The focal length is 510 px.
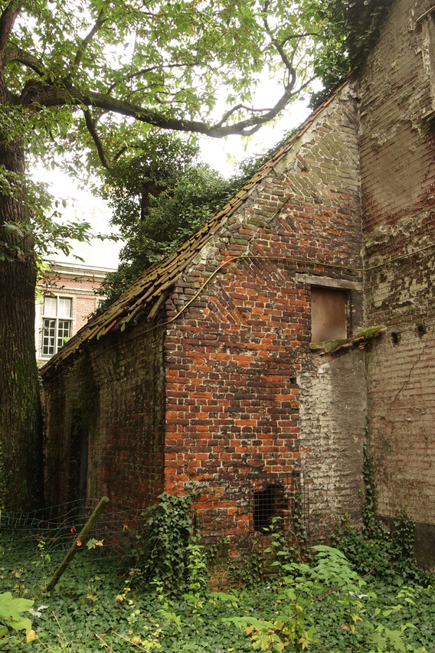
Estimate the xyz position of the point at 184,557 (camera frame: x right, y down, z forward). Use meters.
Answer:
(-0.38, 2.75, 6.05)

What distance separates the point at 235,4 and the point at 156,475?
12.2 m

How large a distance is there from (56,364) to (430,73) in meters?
9.66

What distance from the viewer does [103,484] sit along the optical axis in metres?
8.64

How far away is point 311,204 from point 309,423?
333 centimetres

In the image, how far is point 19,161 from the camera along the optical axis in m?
10.7

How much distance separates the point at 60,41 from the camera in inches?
420

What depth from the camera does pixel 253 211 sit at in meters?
7.35

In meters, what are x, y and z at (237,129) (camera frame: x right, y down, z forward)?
(0.55, -5.42, 14.25)

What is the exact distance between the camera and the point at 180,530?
6.09 meters

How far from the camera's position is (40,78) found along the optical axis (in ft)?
35.7

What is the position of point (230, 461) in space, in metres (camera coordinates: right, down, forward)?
(0.17, 1.76, 6.61)

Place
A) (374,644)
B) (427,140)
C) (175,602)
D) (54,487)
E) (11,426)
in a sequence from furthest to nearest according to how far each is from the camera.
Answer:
(54,487) > (11,426) > (427,140) > (175,602) > (374,644)

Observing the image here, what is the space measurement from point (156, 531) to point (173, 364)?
6.56 ft

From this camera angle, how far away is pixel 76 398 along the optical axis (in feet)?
35.5

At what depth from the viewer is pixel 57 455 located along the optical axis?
12.2 m

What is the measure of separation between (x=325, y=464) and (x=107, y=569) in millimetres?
3300

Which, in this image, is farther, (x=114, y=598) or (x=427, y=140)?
(x=427, y=140)

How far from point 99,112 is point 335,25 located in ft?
22.7

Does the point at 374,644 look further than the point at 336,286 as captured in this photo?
No

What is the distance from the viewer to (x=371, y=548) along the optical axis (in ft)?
23.0

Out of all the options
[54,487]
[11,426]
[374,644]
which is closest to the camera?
[374,644]

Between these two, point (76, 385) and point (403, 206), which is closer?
point (403, 206)
